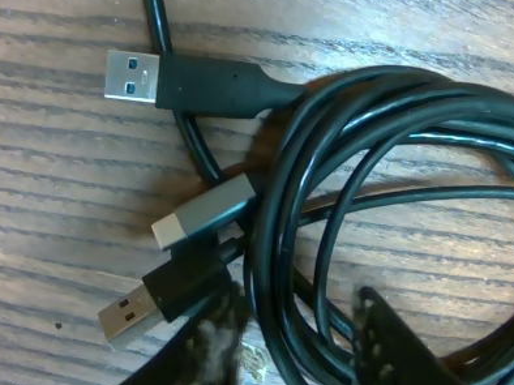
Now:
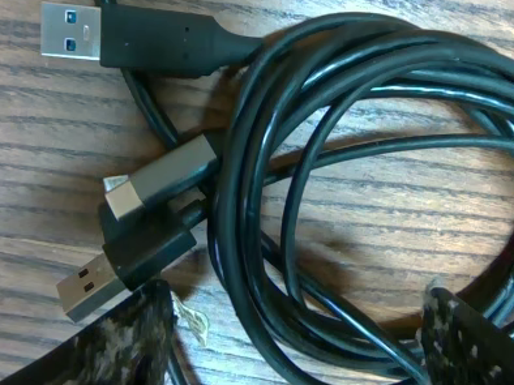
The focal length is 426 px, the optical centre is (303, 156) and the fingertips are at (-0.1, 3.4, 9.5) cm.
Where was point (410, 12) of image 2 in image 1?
[462, 71]
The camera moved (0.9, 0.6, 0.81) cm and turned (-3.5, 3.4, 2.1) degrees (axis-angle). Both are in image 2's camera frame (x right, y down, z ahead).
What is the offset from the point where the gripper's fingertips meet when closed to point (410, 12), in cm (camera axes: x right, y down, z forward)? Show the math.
In image 1: (462, 71)
Lens distortion: small
Corrected for the turn = (462, 71) rotated by (3.5, -3.4, -2.1) degrees = (432, 40)
Parallax in y = 40 - 12 = 28 px
Pixels from centre = 40 - 156 = -116 px
Depth = (focal length * move down - pixels from centre * move ahead) / parallax = (426 * 0.6 - (-116) * 0.81) / 28 = (255.6 - (-93.96)) / 28 = 349.56 / 28 = 12.5 cm
Right of the camera = (x - centre x) * depth / focal length = (410 - 303) * 12.5 / 426 = 3.1 cm
Down from the camera = (y - centre y) * depth / focal length = (12 - 156) * 12.5 / 426 = -4.2 cm
From the fingertips = (right, down, depth) - fingertips = (3.1, -4.2, 12.5) - (-0.1, 3.4, 9.5) = (3.2, -7.6, 3.0) cm
Would the fingertips close on that exact spot? no
